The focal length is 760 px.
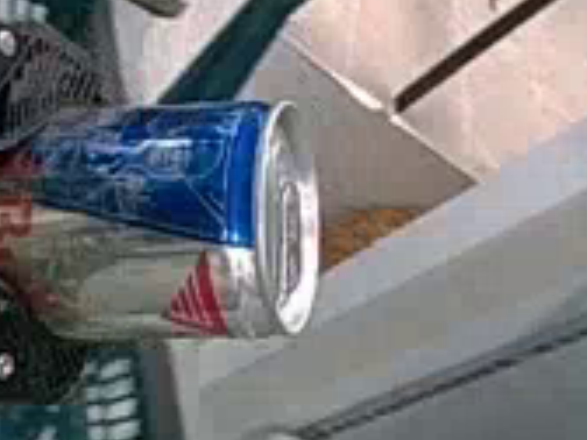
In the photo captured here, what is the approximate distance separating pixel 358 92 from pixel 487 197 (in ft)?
3.100

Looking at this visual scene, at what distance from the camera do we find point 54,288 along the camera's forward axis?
15.9 cm

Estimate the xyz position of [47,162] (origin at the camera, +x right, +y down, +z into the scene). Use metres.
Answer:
(-0.051, -0.012, 0.162)

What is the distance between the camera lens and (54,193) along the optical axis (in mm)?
160

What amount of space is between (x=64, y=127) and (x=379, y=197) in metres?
1.288

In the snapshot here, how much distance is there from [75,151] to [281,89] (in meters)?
1.140

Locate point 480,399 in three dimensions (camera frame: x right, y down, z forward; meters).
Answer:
(0.117, 0.113, 0.471)

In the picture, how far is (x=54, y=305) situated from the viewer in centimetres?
15.9

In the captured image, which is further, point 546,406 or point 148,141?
point 546,406

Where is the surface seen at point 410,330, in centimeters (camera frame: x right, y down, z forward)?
(6.5, 6.1, 41.9)

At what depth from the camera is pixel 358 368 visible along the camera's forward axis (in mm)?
459

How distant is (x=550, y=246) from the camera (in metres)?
0.350

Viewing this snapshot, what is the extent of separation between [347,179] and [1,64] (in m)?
1.272

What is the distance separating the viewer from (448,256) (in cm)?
37.0

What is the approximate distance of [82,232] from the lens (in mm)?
159

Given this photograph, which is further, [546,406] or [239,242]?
[546,406]

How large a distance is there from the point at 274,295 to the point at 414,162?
4.036ft

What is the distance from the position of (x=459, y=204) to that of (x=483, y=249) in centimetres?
3.1

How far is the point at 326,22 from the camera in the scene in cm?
135.8

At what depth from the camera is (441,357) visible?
1.438 ft
